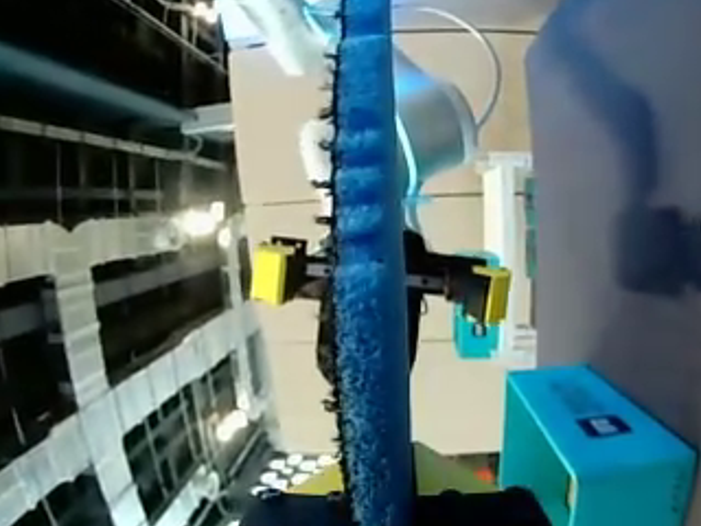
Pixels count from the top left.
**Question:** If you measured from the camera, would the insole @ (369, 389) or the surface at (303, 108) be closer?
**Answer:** The insole @ (369, 389)

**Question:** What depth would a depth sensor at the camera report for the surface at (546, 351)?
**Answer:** Roughly 90 centimetres

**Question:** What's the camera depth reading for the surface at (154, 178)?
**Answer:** Roughly 672 centimetres

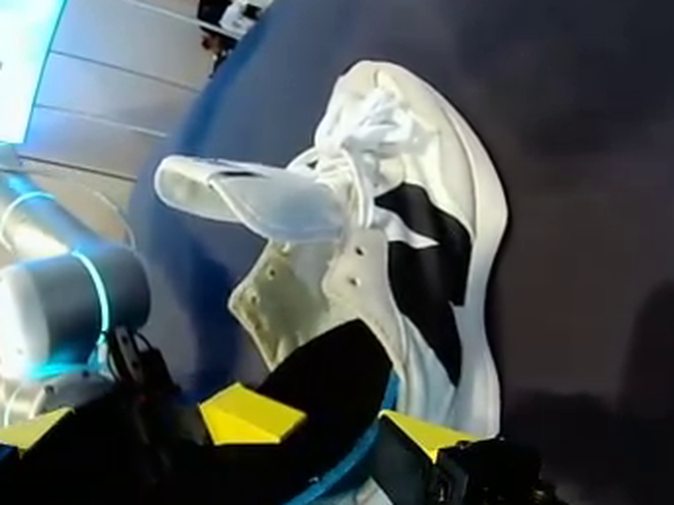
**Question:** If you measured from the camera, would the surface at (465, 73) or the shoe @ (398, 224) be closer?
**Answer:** The shoe @ (398, 224)

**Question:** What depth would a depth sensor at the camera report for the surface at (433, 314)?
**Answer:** Roughly 18 centimetres

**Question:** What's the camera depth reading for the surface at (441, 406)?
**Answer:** Roughly 17 centimetres

